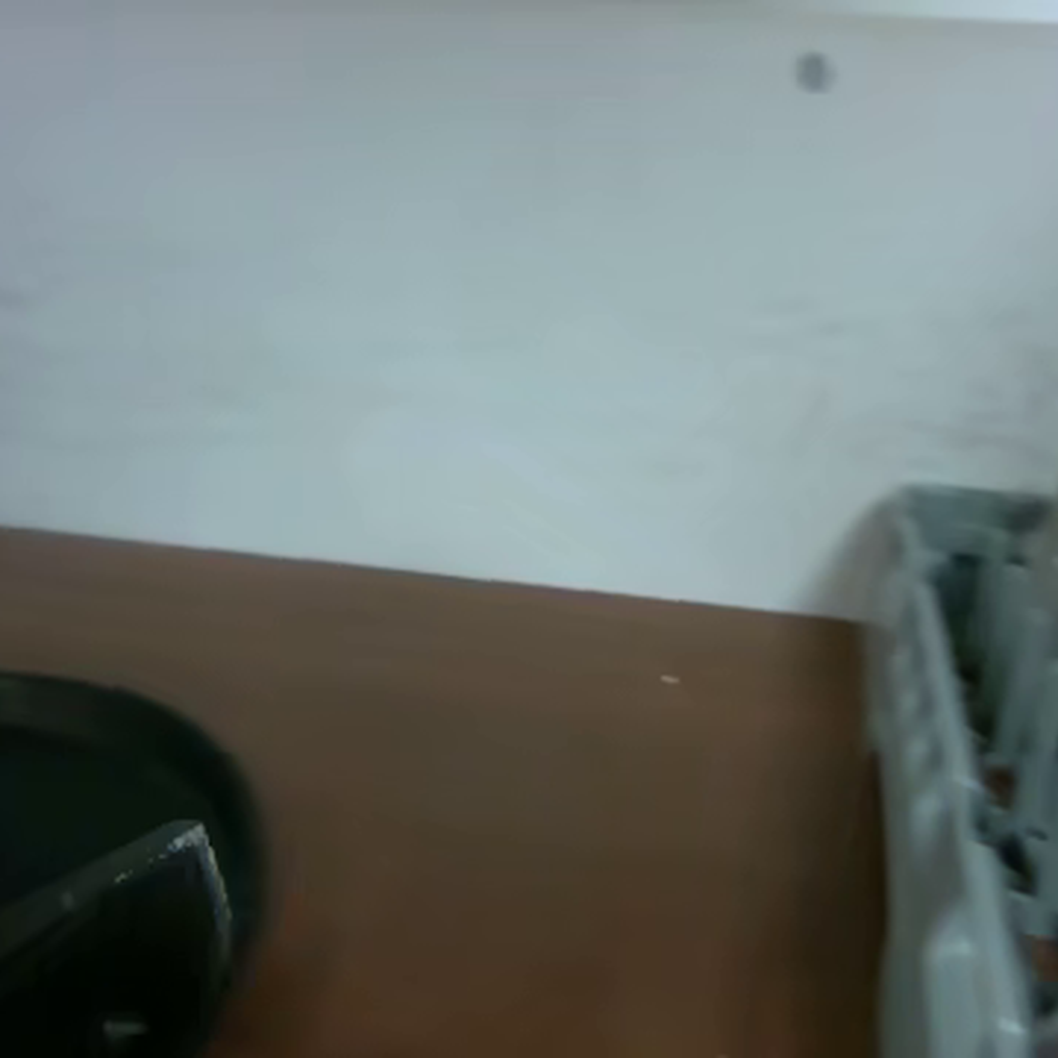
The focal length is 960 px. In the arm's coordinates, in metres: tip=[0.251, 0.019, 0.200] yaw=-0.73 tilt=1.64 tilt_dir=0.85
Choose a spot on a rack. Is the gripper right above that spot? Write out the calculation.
Rack: pixel (974, 853)
Spot straight below the gripper: below the picture
Gap right in the picture ≈ 0.091 m
Gap up in the picture ≈ 0.142 m
Picture right, in the arm's axes = (cos(yaw), sin(yaw)) = (cos(-0.73), sin(-0.73)) = (0.745, -0.667)
Picture up, in the arm's axes = (-sin(yaw), cos(yaw)) = (0.667, 0.745)
Move = gap right * picture right + gap up * picture up = 0.091 * (0.745, -0.667) + 0.142 * (0.667, 0.745) = (0.163, 0.045) m
Target = tip + move = (0.251, 0.019) + (0.163, 0.045) = (0.414, 0.064) m
Distance to move = sqrt(0.163^2 + 0.045^2) = 0.169 m
Lined up (within 0.02 m)? 0.169 >= 0.02, so no
